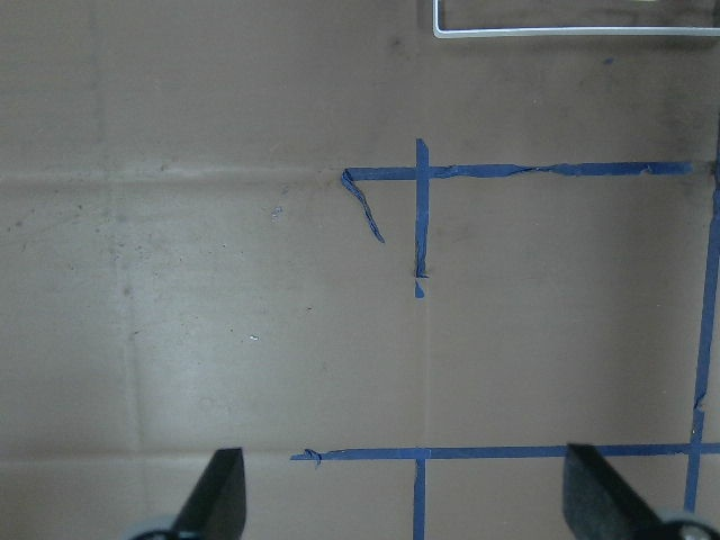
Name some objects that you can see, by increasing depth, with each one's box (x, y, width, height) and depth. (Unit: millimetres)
- blue tape strip: [415, 138, 15, 140], 415 mm
- blue tape strip: [432, 162, 261, 16], 417 mm
- blue tape strip: [345, 168, 71, 13], 418 mm
- blue tape strip: [290, 443, 430, 19], 456 mm
- blue tape strip: [413, 459, 13, 81], 463 mm

